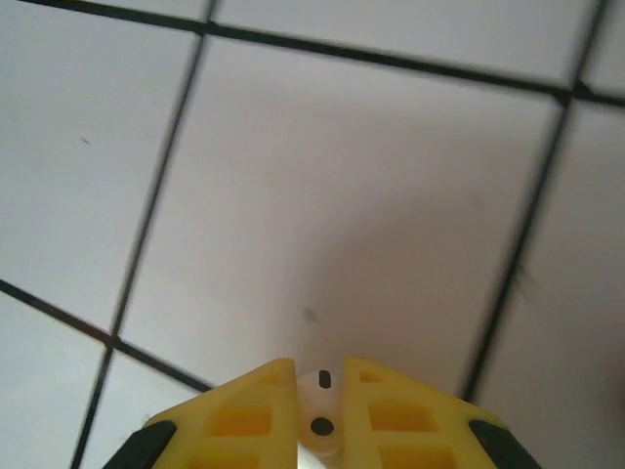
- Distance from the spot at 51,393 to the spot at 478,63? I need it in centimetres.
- Roughly 16 centimetres.
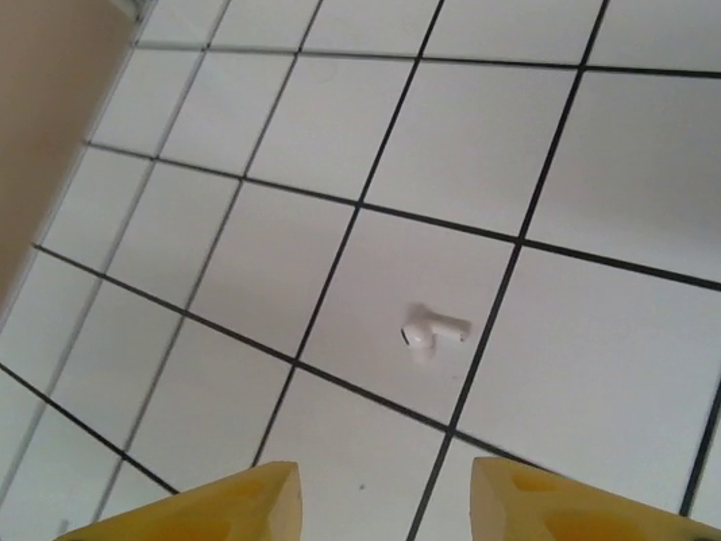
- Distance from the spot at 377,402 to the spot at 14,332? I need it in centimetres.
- Roughly 34 centimetres.
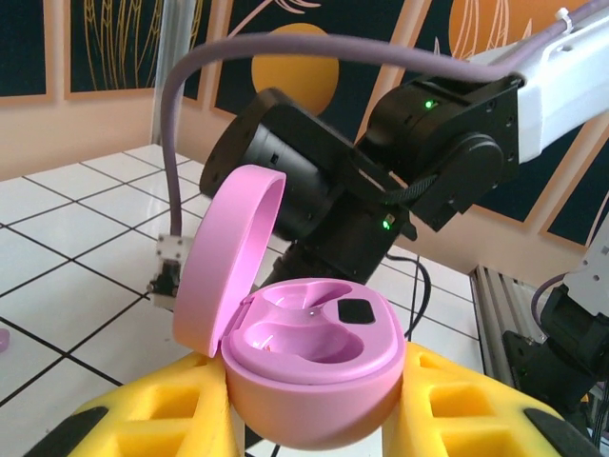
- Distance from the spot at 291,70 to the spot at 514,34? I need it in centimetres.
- Roughly 38 centimetres.
